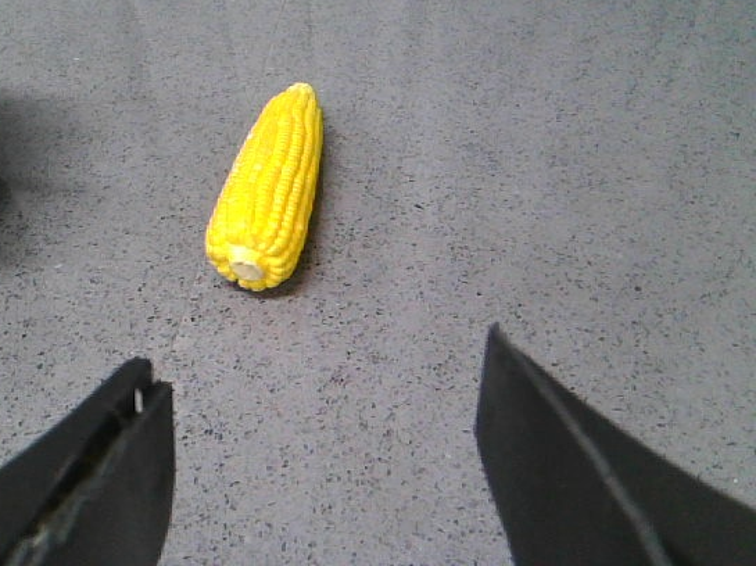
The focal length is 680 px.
the corn width, estimated	1.9 in
